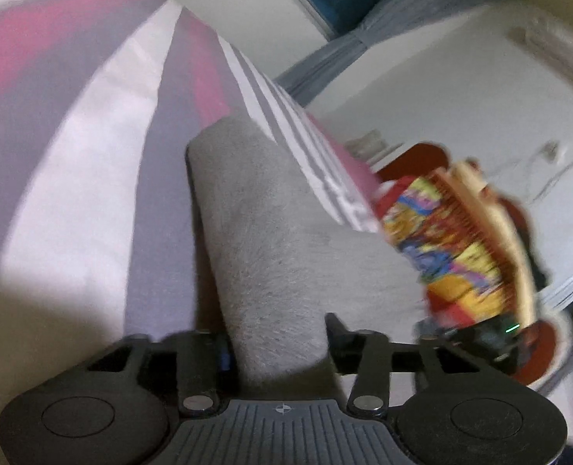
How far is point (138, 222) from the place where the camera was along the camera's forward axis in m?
0.109

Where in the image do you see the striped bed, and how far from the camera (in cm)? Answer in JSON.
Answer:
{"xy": [89, 144], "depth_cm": 10.5}

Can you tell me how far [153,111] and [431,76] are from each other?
2.051 m

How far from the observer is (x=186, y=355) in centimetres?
7.8

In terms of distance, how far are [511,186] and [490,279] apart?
32.64 inches

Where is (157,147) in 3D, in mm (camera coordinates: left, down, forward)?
(72, -49, 148)

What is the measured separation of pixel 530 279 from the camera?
0.590m

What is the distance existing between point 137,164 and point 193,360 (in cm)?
9.8

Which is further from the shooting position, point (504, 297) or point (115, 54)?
point (504, 297)

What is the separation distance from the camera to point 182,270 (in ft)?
0.375

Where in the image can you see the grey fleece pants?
(260, 229)

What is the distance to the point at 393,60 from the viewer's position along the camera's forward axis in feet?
5.756

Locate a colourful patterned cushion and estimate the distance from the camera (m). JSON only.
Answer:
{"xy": [450, 234], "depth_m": 0.748}

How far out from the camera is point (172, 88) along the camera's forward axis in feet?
0.681

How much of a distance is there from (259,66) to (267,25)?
274mm

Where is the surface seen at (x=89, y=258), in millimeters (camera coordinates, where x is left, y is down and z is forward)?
(66, 8, 81)

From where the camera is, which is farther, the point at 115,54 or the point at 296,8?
the point at 296,8

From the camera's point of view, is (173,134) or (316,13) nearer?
(173,134)

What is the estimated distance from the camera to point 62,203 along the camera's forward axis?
81 millimetres

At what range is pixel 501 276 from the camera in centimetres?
64.2
